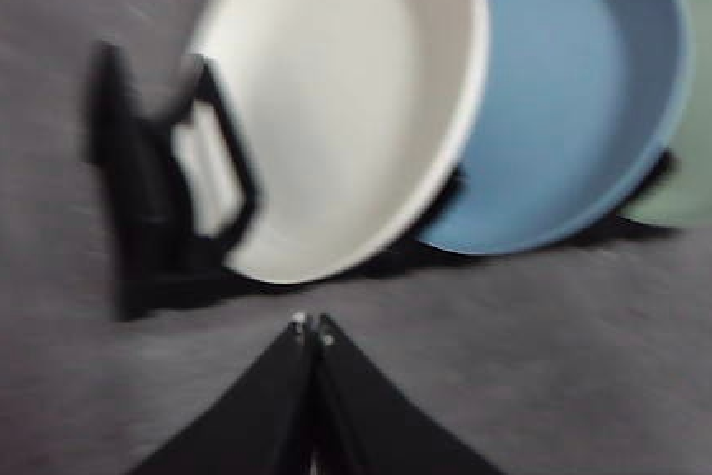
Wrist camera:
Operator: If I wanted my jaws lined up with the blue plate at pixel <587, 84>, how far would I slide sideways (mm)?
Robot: 151 right
